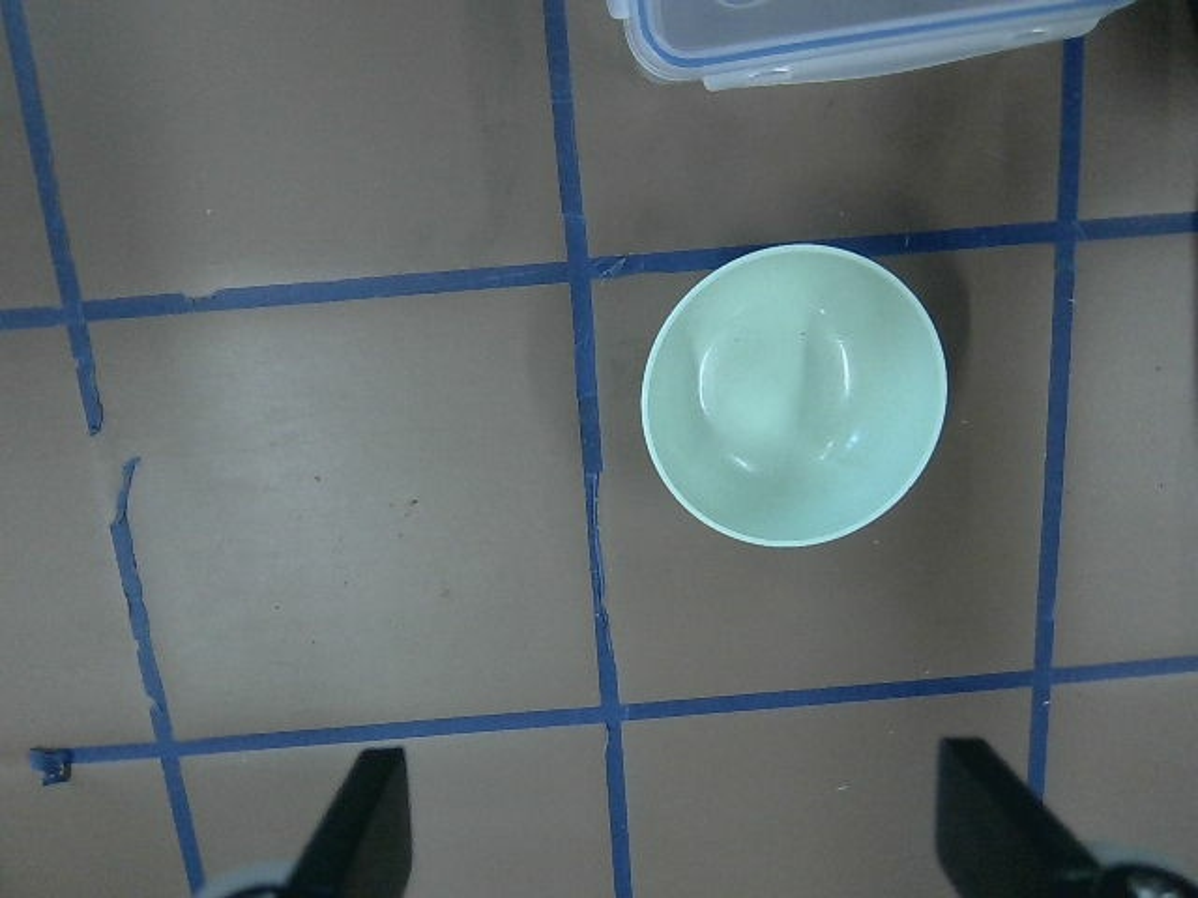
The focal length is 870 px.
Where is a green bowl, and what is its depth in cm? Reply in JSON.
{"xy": [796, 388], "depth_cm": 43.9}
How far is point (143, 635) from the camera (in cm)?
46.6
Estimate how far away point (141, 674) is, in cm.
47.2
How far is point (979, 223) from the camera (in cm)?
42.4
